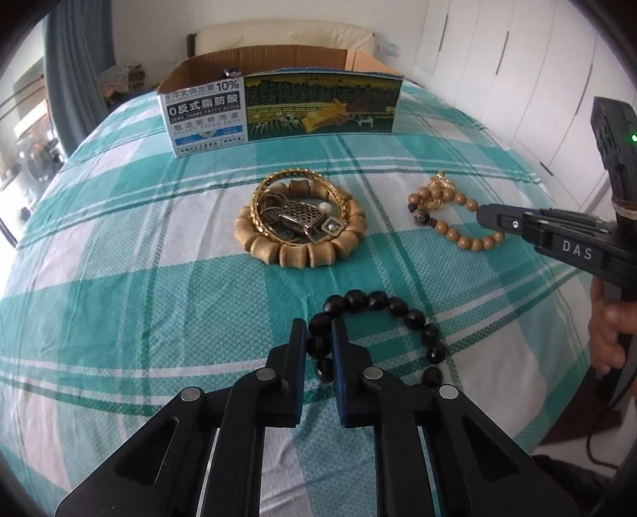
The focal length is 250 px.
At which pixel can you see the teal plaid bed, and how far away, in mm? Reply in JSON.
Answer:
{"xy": [119, 278], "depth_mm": 136}

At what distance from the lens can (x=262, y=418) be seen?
6.5cm

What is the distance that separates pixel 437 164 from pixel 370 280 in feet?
0.649

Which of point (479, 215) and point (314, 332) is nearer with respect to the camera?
point (314, 332)

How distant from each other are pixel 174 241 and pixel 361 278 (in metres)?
0.134

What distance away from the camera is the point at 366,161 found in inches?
9.24

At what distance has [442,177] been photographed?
8.45 inches

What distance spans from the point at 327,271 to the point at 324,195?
0.065 metres

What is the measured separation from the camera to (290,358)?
8.9cm

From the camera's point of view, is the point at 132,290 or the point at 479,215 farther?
the point at 479,215

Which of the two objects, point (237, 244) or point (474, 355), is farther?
point (237, 244)

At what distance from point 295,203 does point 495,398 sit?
19.2cm

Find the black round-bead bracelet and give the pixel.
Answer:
(398,310)

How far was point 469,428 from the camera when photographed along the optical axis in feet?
0.167

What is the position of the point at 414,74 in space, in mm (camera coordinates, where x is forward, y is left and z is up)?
(2052, -1138, 2197)

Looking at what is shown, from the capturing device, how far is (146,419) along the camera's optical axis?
0.291 feet

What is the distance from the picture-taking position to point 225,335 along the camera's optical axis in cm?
12.5

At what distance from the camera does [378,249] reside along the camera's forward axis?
0.552 feet

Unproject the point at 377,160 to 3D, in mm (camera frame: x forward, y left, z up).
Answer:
(238, -64, 109)
